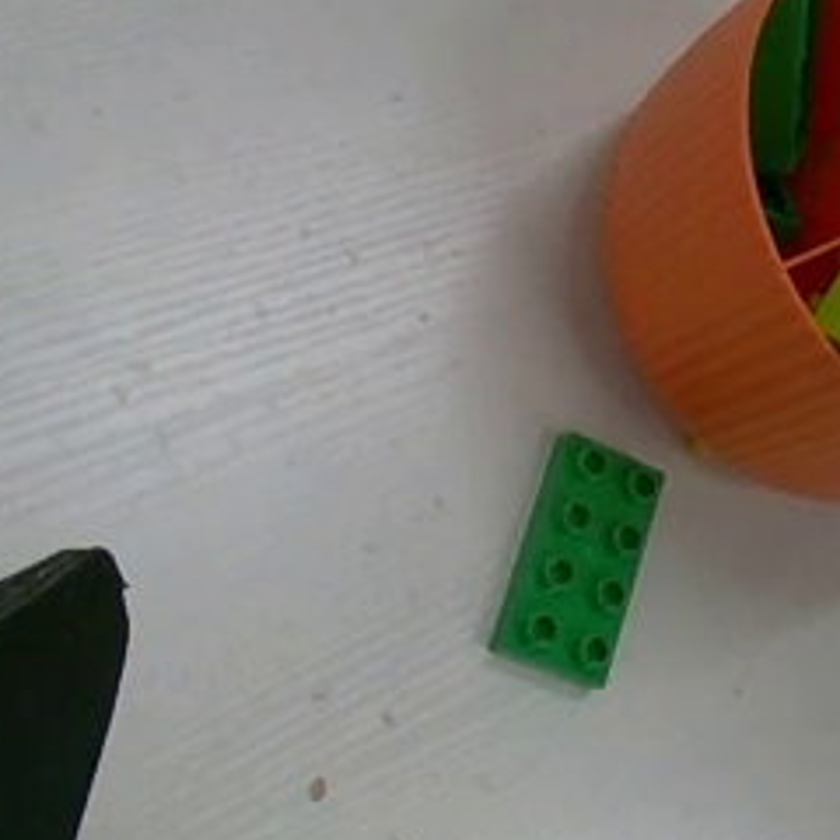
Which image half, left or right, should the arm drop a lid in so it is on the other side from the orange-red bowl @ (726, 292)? left
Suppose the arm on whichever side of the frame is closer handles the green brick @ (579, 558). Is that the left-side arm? no
